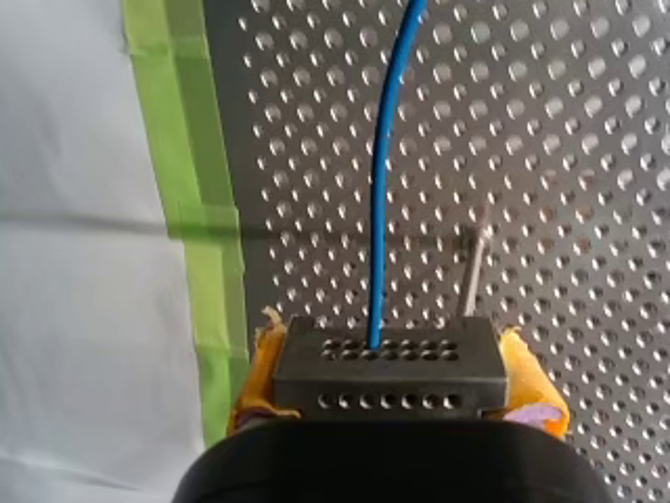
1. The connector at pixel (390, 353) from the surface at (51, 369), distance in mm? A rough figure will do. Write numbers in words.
four hundred sixty-eight millimetres
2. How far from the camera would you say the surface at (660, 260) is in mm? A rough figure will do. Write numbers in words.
three hundred forty-eight millimetres
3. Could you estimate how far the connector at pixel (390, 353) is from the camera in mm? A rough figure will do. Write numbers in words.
one hundred eighteen millimetres
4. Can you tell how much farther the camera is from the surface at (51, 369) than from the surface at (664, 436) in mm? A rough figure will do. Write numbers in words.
one hundred twenty-seven millimetres
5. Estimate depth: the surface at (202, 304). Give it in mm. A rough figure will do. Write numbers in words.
four hundred forty-five millimetres
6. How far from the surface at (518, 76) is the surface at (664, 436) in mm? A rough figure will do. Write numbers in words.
two hundred forty-seven millimetres
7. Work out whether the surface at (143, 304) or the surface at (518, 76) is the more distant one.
the surface at (143, 304)
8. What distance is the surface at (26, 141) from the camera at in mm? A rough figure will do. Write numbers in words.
four hundred thirty-four millimetres
